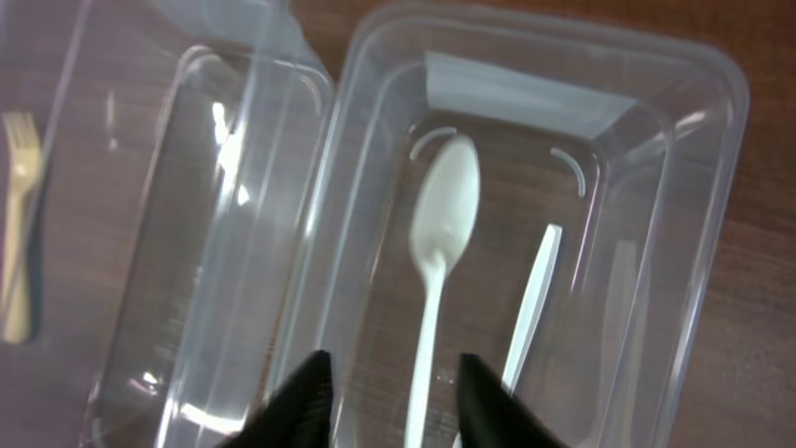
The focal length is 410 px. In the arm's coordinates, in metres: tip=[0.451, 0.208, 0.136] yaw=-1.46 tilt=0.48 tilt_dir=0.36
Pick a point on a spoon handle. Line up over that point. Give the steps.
Spoon handle: at (435, 271)
Going straight down, the gripper lands at: (427, 291)
Gap right in the image: about 0.004 m
Gap up in the image: about 0.012 m
Image right, in the arm's axes = (cos(yaw), sin(yaw)) = (cos(-1.46), sin(-1.46)) = (0.111, -0.994)
Image up, in the arm's axes = (-sin(yaw), cos(yaw)) = (0.994, 0.111)
Move = gap right * image right + gap up * image up = 0.004 * (0.111, -0.994) + 0.012 * (0.994, 0.111) = (0.012, -0.003) m
New position = tip + move = (0.451, 0.208) + (0.012, -0.003) = (0.463, 0.205) m
Length of the move = sqrt(0.012^2 + (-0.003)^2) = 0.012 m
Lined up to begin with (within 0.02 m)? 0.012 < 0.02, so yes
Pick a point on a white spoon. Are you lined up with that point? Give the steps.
White spoon: at (443, 222)
Going straight down, the gripper lands at: (427, 291)
Gap right in the image: about 0.010 m
Gap up in the image: about 0.041 m
Image right, in the arm's axes = (cos(yaw), sin(yaw)) = (cos(-1.46), sin(-1.46)) = (0.111, -0.994)
Image up, in the arm's axes = (-sin(yaw), cos(yaw)) = (0.994, 0.111)
Move = gap right * image right + gap up * image up = 0.010 * (0.111, -0.994) + 0.041 * (0.994, 0.111) = (0.042, -0.005) m
New position = tip + move = (0.451, 0.208) + (0.042, -0.005) = (0.493, 0.203) m
Length of the move = sqrt(0.042^2 + (-0.005)^2) = 0.042 m
Lined up (within 0.02 m)? 0.042 >= 0.02, so no
